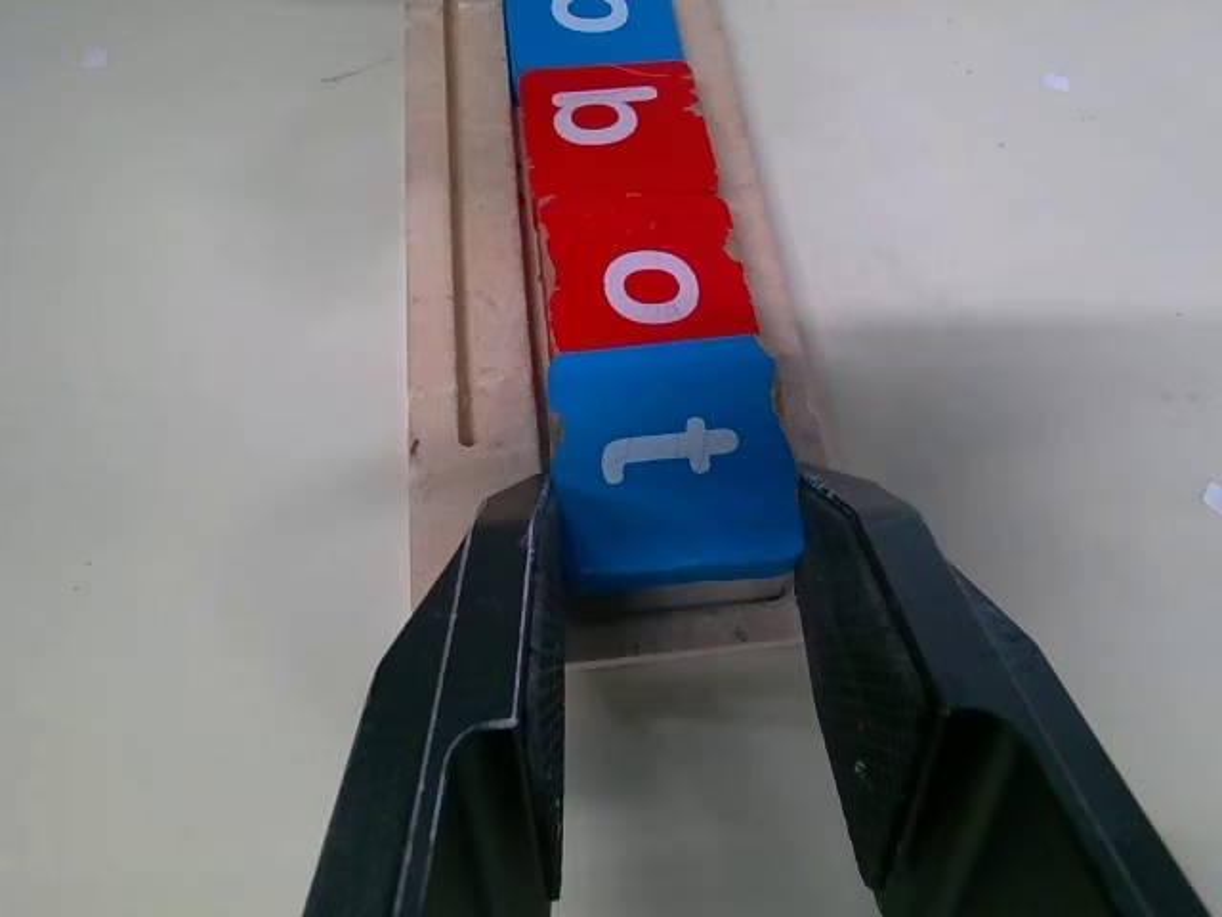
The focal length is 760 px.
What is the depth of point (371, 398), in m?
0.12
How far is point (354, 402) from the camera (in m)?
0.12
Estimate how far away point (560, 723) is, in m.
0.08
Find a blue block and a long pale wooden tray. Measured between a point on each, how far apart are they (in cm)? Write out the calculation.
Blue block: at (673, 469), depth ≈ 9.2 cm
Long pale wooden tray: at (478, 354), depth ≈ 11.7 cm
Gap across the image ≈ 3.3 cm
Depth gap = 11.7 − 9.2 = 2.5 cm
Distance = √(gap across the image² + depth gap²) = √(3.3² + 2.5²) = 4.1 cm
